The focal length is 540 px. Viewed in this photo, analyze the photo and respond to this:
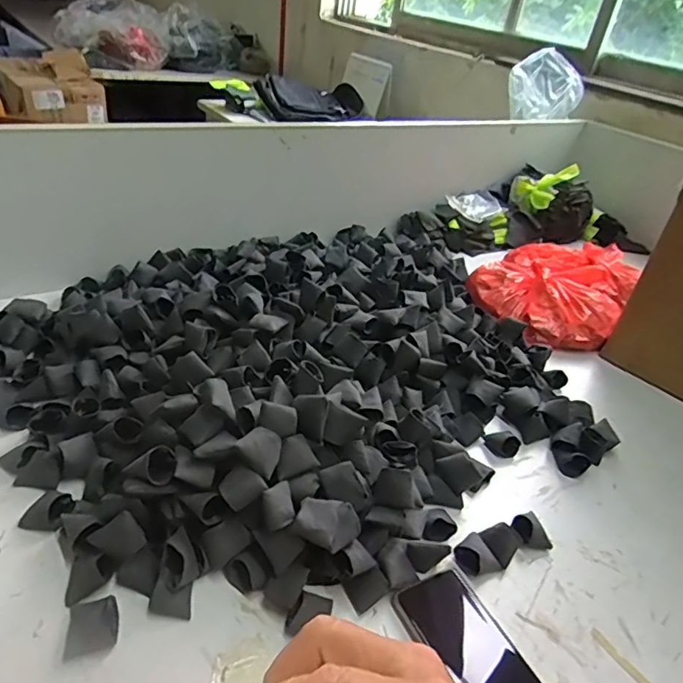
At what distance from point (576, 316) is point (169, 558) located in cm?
74.1

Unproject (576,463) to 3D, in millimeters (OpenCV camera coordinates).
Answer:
(287, 150, 657)

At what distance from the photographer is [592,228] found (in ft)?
4.254

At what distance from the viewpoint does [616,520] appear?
61.3 centimetres

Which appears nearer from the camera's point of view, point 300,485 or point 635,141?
point 300,485

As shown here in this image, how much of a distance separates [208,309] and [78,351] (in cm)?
16.9

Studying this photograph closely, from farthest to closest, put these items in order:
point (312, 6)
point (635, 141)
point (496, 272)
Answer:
point (312, 6)
point (635, 141)
point (496, 272)

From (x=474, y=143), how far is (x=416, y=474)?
0.868m

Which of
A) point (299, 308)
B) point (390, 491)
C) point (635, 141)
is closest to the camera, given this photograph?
point (390, 491)

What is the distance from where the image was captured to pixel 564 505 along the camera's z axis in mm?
618

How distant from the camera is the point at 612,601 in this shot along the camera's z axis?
530 millimetres

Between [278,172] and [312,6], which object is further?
[312,6]

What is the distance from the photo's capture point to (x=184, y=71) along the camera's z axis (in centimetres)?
241.0

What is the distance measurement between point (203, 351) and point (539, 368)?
49.8 centimetres

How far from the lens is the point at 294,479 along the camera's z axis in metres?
0.512

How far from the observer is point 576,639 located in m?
0.495

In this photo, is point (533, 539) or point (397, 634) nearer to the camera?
point (397, 634)

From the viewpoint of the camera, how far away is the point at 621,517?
619 mm

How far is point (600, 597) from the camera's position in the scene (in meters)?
0.532

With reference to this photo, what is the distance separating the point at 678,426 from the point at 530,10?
1345 millimetres

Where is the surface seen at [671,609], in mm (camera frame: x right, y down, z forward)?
(326, 265, 531)

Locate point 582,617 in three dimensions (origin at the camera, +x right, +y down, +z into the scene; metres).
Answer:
(0.229, 0.263, 0.512)

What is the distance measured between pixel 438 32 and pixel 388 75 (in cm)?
21.9
